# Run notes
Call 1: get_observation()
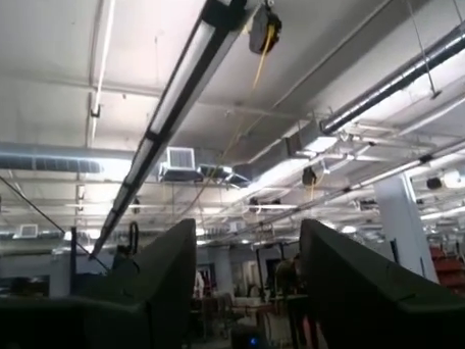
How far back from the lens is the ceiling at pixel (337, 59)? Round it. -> around 2.5 meters
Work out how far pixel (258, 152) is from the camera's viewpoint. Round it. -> around 3.8 meters
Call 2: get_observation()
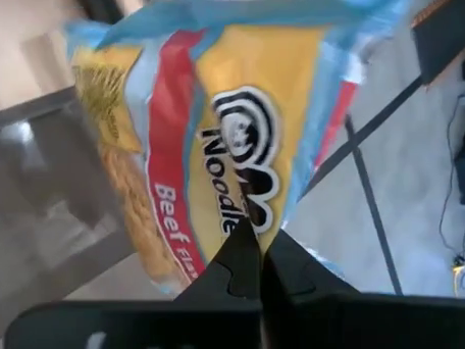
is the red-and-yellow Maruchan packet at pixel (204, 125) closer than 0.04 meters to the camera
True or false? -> false
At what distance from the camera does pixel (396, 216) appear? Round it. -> around 2.1 meters
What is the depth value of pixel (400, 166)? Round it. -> around 2.1 meters
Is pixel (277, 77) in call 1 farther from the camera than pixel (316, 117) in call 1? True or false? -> false
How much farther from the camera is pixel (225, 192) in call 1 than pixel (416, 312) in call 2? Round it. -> 4.4 meters
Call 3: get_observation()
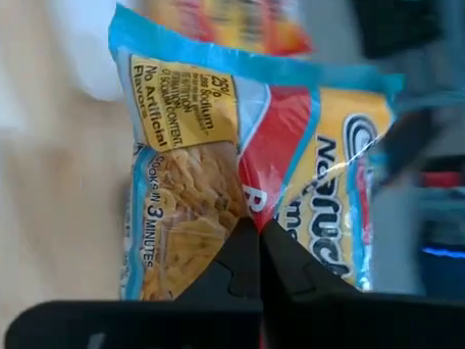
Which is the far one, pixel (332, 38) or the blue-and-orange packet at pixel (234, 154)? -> pixel (332, 38)
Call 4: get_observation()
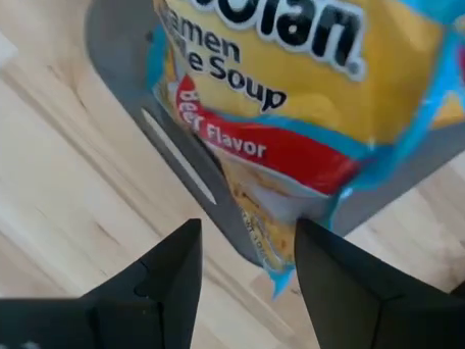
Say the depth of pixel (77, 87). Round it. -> around 0.2 meters
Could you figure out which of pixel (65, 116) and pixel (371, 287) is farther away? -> pixel (65, 116)
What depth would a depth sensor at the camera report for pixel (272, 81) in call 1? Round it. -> around 2.6 meters
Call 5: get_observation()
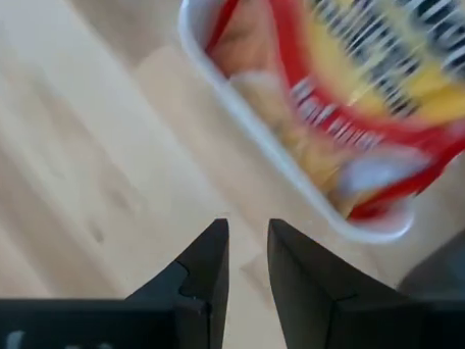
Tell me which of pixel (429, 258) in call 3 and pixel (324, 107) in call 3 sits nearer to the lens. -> pixel (324, 107) in call 3
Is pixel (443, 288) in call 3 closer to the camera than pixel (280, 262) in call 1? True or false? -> true
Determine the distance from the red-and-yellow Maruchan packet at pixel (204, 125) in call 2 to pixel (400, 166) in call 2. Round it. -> around 2.3 meters
